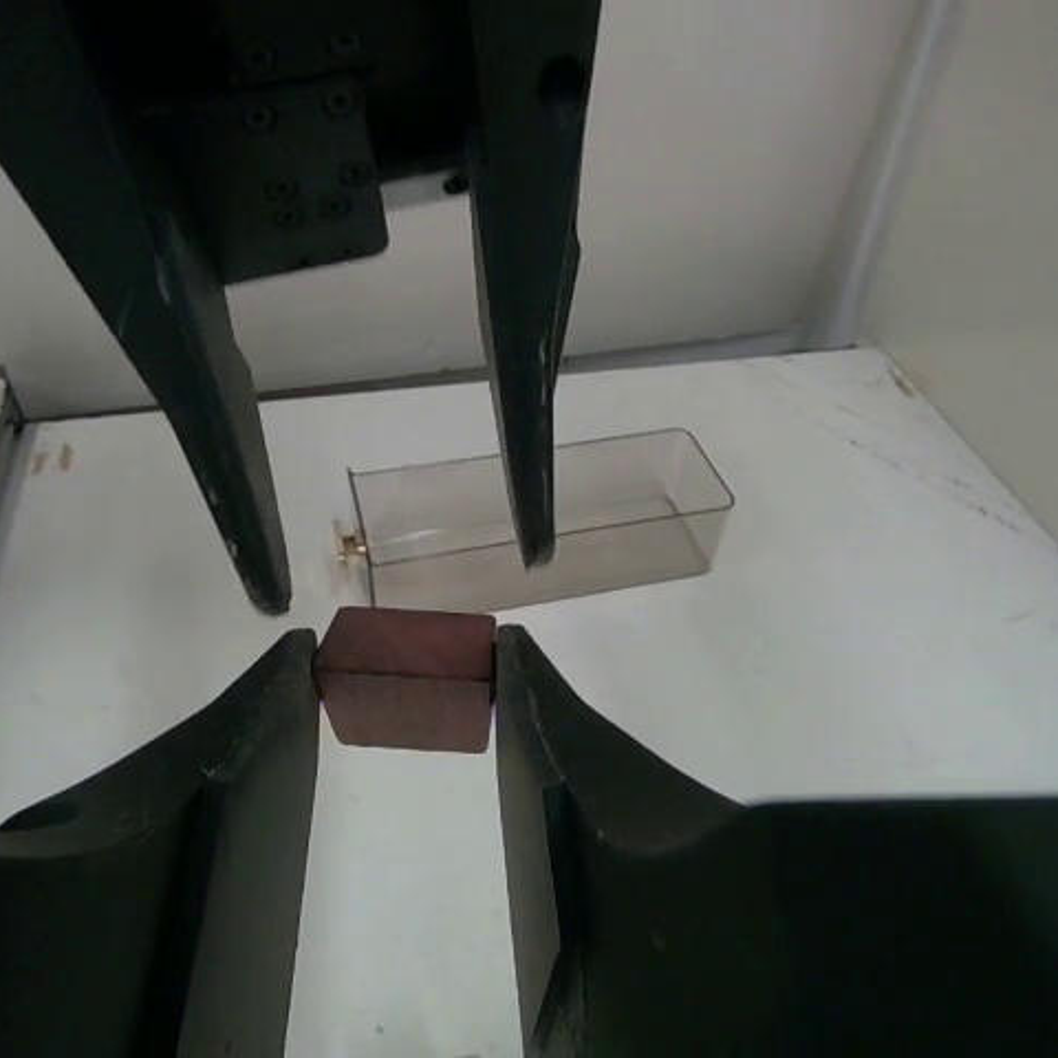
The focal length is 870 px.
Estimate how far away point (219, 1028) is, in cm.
8.3
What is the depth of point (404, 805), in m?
0.445
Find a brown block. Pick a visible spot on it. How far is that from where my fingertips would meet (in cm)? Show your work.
Where the fingertips would meet: at (410, 648), depth ≈ 14.9 cm
Brown block: at (404, 677), depth ≈ 13.9 cm
Ahead = object depth - fingertip depth = 13.9 - 14.9 = -1.0 cm
Right of the fingertips ≈ -0.1 cm
Down from the fingertips ≈ 0.3 cm
Distance = √(ahead² + right² + down²) = √((-1.0)² + (-0.1)² + 0.3²) = 1.0 cm
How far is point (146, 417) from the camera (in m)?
0.680
